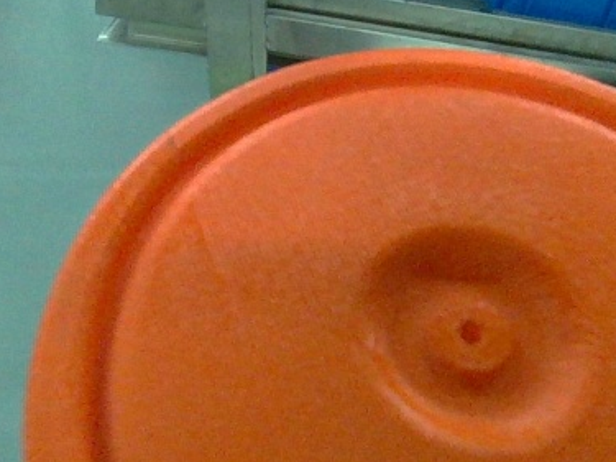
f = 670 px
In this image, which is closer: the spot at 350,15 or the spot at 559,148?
the spot at 559,148

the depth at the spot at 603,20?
80.3 centimetres

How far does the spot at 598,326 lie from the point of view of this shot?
7.2 centimetres

